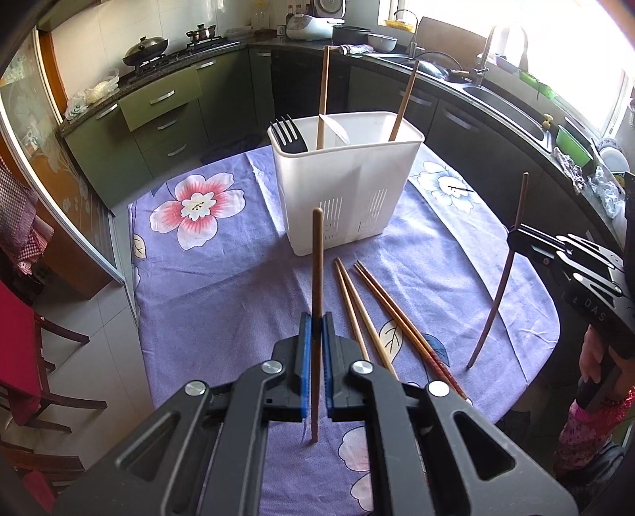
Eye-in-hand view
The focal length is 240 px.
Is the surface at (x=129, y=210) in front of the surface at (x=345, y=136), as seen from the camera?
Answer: no
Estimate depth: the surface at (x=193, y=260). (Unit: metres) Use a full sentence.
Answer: The z-distance from the camera to the surface at (x=193, y=260) is 0.311 m.
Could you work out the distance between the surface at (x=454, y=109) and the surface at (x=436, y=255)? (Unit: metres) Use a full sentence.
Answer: The direct distance between the surface at (x=454, y=109) and the surface at (x=436, y=255) works out to 0.607 m.
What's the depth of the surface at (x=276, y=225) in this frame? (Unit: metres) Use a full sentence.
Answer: In this image, the depth of the surface at (x=276, y=225) is roughly 0.342 m.
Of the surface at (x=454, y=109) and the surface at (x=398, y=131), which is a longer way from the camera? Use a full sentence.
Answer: Seen from the camera, of the surface at (x=454, y=109) and the surface at (x=398, y=131) the further one is the surface at (x=454, y=109).
